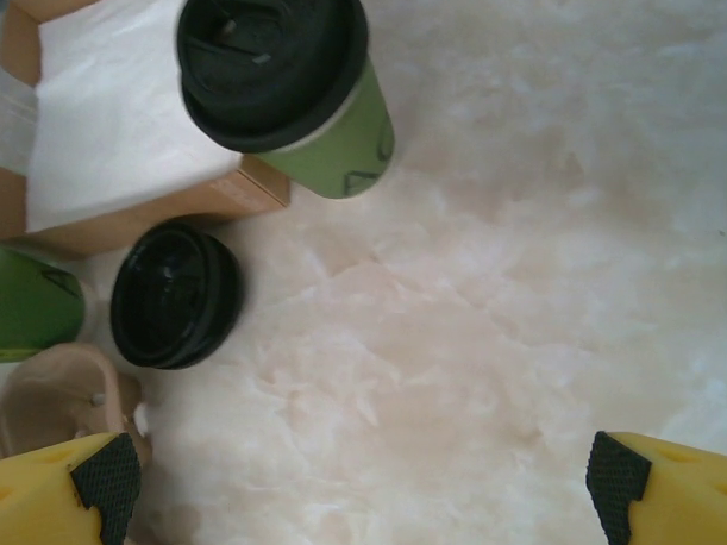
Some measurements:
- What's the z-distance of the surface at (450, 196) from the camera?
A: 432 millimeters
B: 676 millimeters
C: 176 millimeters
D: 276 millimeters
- D
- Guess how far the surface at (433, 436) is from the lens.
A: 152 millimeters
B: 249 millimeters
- B
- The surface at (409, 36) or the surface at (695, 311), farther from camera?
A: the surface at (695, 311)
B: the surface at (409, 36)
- B
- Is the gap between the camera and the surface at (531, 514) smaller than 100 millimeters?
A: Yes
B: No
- B
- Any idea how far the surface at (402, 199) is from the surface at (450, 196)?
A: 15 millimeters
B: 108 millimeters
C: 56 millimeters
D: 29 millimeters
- D
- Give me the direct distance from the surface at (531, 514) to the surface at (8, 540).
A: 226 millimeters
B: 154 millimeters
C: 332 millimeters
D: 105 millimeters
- A
